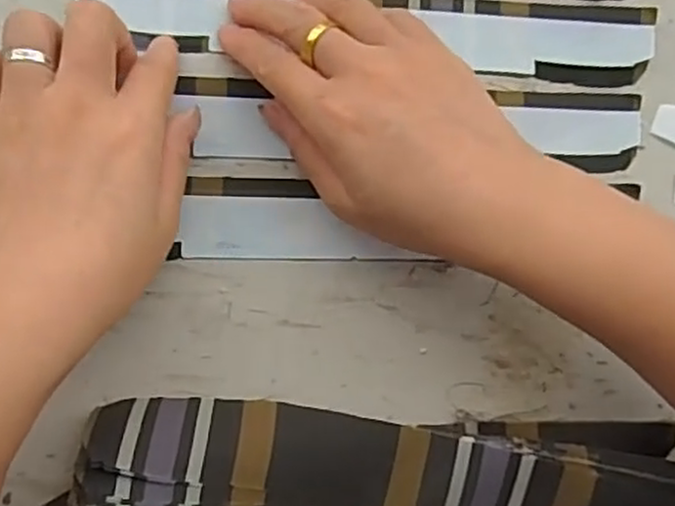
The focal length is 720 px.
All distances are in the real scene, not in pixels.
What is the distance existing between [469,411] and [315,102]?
15.3cm

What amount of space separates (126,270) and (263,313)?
3.24 inches

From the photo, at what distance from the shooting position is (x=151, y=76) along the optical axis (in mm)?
263

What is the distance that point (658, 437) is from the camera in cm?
32.1

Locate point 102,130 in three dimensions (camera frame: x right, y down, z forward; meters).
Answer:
(-0.080, -0.042, 0.240)

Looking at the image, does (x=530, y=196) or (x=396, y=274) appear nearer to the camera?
(x=530, y=196)

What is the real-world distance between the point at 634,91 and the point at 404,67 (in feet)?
0.447

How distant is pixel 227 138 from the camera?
0.313 meters

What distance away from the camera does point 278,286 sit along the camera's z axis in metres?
0.312

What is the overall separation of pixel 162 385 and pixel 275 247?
0.075 m

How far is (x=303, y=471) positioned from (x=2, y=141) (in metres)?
0.172

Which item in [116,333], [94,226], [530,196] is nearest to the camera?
[94,226]

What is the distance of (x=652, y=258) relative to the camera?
25.7cm

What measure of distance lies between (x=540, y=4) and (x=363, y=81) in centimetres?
12.4

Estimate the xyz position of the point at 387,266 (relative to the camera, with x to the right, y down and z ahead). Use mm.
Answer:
(22, 6, 322)

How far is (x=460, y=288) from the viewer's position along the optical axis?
32.5cm

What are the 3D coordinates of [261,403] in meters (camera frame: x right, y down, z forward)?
(-0.032, 0.062, 0.296)

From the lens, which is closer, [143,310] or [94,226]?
[94,226]

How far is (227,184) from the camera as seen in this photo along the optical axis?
0.312 m

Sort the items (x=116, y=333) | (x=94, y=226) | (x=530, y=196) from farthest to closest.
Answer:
(x=116, y=333) > (x=530, y=196) > (x=94, y=226)

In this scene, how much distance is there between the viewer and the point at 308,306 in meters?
0.313

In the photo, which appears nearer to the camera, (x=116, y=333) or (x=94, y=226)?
(x=94, y=226)

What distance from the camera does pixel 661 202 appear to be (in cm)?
34.7
